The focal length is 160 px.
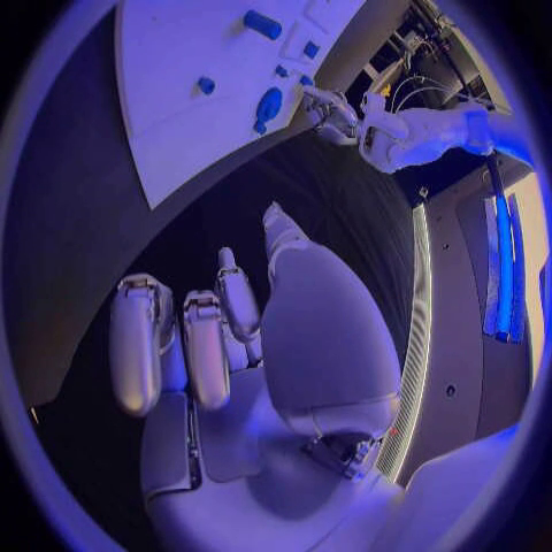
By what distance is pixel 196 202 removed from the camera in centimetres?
30.3

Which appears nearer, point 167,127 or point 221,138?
point 167,127

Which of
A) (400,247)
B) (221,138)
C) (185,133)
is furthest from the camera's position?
(400,247)

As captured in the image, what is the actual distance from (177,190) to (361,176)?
5.147ft

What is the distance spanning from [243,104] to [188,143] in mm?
102

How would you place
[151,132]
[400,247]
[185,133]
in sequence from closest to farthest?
1. [151,132]
2. [185,133]
3. [400,247]

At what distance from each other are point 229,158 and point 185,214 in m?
0.133

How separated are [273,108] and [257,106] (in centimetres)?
3.2

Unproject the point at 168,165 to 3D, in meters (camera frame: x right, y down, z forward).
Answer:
(-0.138, -0.119, 0.160)

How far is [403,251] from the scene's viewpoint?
4.245ft

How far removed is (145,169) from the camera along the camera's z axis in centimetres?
13.2

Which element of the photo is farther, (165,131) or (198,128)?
(198,128)

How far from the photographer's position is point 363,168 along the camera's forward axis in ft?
4.218

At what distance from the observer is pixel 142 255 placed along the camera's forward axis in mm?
227

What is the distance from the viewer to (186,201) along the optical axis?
0.267m

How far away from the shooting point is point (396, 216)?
1368 mm

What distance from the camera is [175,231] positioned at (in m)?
0.273

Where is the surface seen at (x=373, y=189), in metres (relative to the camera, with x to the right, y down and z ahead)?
(1.014, -0.691, 1.261)

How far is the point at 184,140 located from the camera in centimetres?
15.5

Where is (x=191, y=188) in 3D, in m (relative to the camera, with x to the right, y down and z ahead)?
(-0.150, -0.132, 0.251)

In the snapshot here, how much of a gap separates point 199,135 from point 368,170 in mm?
1779

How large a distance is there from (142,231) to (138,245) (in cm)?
2.5
